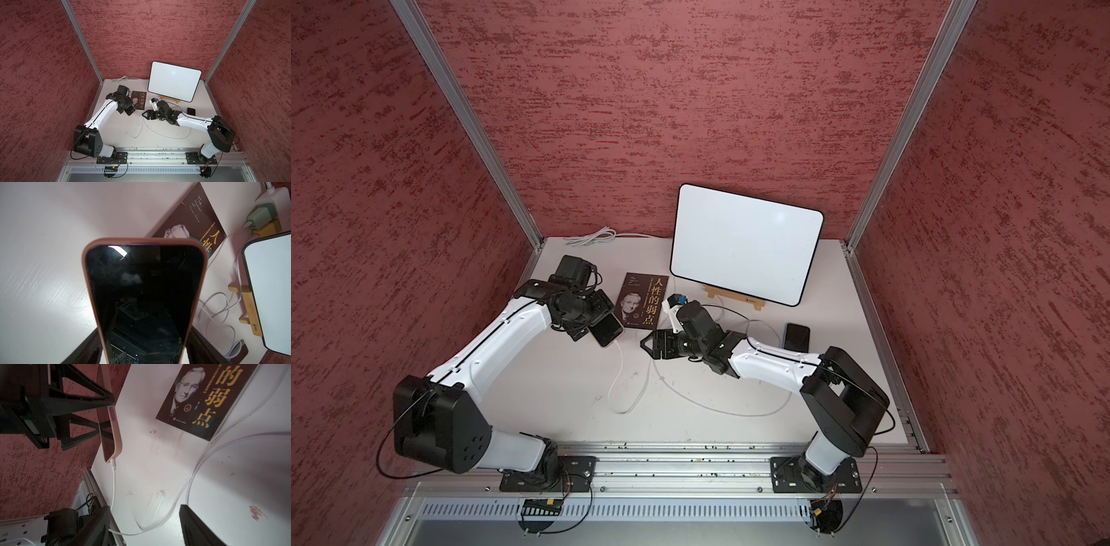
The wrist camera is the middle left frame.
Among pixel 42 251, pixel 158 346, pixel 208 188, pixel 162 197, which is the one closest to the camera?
pixel 158 346

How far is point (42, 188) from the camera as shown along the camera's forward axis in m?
0.15

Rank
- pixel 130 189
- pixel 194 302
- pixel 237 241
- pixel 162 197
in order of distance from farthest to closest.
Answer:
pixel 237 241
pixel 162 197
pixel 130 189
pixel 194 302

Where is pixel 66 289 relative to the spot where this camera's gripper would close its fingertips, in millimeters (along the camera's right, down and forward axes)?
(-143, -22, 92)

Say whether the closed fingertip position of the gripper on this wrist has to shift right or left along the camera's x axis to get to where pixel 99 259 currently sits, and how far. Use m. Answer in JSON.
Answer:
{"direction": "left", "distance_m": 0.026}

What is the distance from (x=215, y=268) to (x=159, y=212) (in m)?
0.22

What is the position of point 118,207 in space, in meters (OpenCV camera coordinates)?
(-0.048, -0.113, 0.190)

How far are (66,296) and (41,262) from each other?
6.6 cm

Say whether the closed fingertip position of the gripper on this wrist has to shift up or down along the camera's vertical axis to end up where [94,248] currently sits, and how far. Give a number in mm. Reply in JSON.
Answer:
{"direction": "up", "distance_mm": 62}

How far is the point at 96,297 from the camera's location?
0.223ft

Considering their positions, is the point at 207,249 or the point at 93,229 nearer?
the point at 93,229

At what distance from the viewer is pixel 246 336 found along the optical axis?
0.42 meters

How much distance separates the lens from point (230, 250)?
29.9cm

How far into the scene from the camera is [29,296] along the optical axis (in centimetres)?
17.3

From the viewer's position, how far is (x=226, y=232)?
282 mm

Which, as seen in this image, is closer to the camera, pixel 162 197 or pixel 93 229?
pixel 93 229

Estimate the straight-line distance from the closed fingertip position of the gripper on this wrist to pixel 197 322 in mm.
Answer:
288

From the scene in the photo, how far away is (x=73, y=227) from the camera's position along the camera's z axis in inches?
6.87

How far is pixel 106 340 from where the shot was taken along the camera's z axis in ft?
0.28

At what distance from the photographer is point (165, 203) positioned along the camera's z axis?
0.706 ft

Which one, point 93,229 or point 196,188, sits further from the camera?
point 196,188

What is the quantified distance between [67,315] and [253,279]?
43.6 centimetres

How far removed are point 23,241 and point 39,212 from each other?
50mm

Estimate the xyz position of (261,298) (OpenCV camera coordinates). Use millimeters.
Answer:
(317, 67, 277)

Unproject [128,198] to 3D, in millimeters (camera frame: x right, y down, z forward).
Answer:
(-30, -131, 192)

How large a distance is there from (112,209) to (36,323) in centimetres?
23.6

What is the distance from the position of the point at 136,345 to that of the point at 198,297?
68 millimetres
